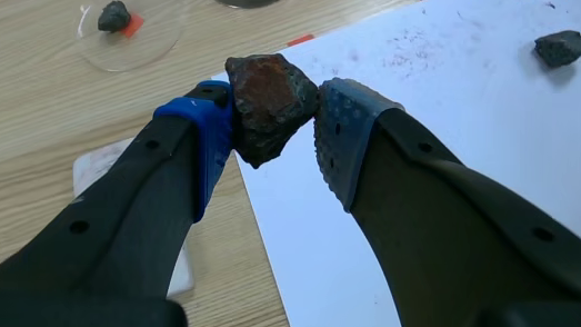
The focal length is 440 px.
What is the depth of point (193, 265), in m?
0.26
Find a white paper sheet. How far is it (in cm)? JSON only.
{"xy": [450, 55], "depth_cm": 29.4}
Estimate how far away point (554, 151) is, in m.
0.25
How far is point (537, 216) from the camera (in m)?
0.08
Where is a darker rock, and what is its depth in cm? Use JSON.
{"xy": [274, 96], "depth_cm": 12.6}
